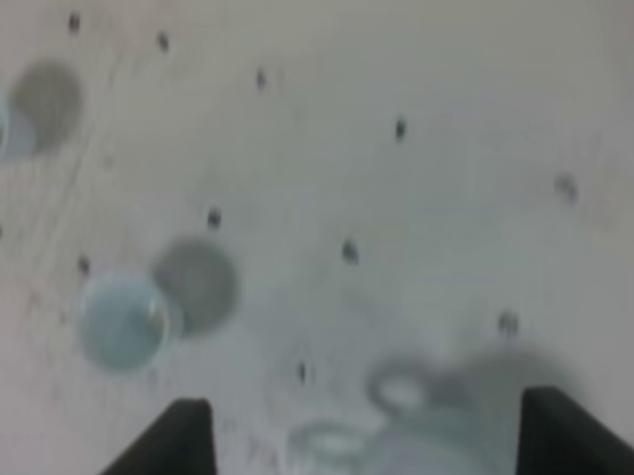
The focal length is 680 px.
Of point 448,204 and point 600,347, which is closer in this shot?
point 600,347

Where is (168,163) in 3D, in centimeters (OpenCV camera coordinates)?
(-8.5, -4.2, 39.8)

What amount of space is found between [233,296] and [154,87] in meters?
0.131

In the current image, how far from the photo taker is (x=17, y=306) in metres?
0.432

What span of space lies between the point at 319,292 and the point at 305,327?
21 mm

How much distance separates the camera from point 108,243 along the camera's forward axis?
0.410 metres

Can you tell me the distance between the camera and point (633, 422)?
0.995 ft

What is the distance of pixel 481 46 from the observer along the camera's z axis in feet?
1.107

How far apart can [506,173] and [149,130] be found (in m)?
0.204

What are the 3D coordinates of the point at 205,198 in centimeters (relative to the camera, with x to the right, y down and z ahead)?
(-6.2, -2.2, 38.8)

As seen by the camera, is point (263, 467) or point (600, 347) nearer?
point (600, 347)

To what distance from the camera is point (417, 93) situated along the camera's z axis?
0.347 m

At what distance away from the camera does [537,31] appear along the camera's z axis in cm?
32.8

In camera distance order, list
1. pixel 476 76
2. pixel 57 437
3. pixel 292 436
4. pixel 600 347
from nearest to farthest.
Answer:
pixel 600 347 → pixel 476 76 → pixel 292 436 → pixel 57 437

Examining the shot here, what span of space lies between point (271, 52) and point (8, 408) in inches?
10.60

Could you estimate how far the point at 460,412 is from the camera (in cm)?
33.1

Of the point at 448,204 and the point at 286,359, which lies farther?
the point at 286,359

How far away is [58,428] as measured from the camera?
1.370 ft

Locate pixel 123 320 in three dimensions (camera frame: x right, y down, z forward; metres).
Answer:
(-0.105, 0.045, 0.380)

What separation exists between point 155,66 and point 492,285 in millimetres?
228

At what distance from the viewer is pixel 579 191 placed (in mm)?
317

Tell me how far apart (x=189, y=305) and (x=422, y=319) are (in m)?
0.133

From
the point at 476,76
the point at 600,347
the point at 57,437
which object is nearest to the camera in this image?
the point at 600,347
